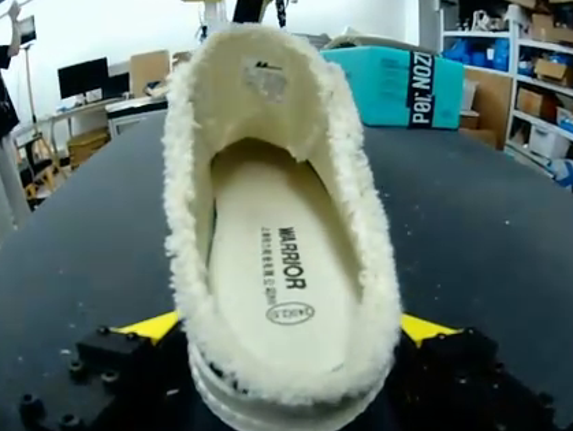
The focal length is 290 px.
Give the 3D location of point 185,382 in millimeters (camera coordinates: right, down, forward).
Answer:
(-36, 61, 87)

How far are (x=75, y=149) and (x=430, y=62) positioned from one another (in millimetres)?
3104

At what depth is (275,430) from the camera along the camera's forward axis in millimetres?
61

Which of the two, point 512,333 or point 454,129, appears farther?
point 454,129

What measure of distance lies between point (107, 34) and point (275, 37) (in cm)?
347.0

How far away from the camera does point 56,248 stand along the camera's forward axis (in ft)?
0.557

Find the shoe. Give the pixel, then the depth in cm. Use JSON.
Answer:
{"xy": [189, 270], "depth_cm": 8.1}

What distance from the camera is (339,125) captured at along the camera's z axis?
110 mm

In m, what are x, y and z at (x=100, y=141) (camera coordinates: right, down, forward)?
(-1.889, -0.737, 2.402)

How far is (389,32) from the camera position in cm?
302.4

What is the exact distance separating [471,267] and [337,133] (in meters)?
0.121

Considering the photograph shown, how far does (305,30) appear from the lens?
282.3 centimetres

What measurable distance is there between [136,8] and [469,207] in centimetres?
350.6

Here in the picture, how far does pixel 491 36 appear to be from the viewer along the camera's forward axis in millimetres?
2026

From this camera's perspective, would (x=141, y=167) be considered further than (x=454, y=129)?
No

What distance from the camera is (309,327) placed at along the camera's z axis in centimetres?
9.1

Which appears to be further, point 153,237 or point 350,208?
point 153,237

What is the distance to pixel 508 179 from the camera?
278 millimetres
